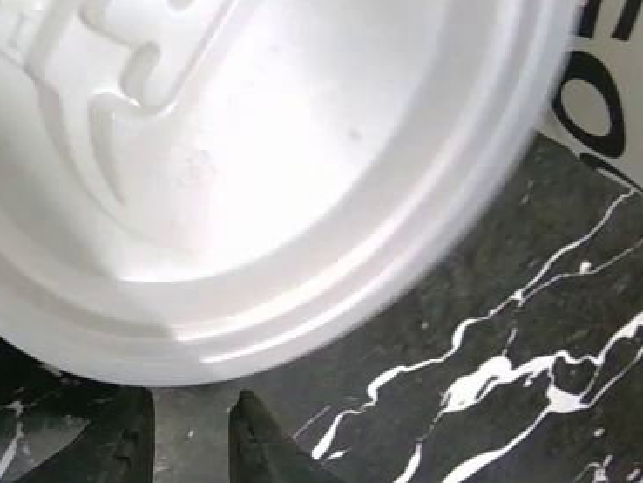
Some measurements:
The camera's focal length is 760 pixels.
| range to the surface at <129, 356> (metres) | 0.11 |
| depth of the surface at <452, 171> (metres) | 0.12 |
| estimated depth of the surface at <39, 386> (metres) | 0.13 |
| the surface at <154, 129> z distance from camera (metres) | 0.10 |
